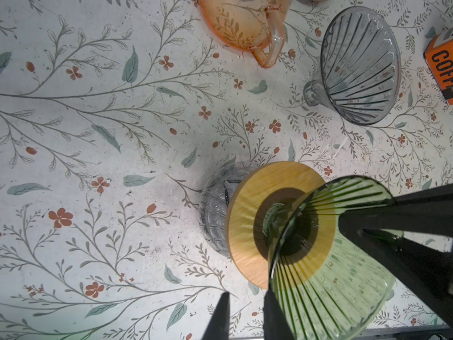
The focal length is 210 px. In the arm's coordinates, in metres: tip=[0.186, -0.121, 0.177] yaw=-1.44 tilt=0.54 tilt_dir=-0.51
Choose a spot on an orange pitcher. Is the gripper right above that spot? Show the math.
Orange pitcher: at (245, 22)
Spot straight below the gripper: (198, 224)
Error right in the picture ~ 0.058 m
Error up in the picture ~ 0.230 m
Picture right, in the arm's axes = (cos(yaw), sin(yaw)) = (cos(-1.44), sin(-1.44)) = (0.130, -0.991)
Picture up, in the arm's axes = (-sin(yaw), cos(yaw)) = (0.991, 0.130)
Move = error right * picture right + error up * picture up = 0.058 * (0.130, -0.991) + 0.230 * (0.991, 0.130) = (0.235, -0.028) m
Target = tip + move = (0.186, -0.121) + (0.235, -0.028) = (0.421, -0.149) m
Distance to move = sqrt(0.235**2 + (-0.028)**2) = 0.237 m
Lined up (within 0.02 m)? 0.237 >= 0.02, so no
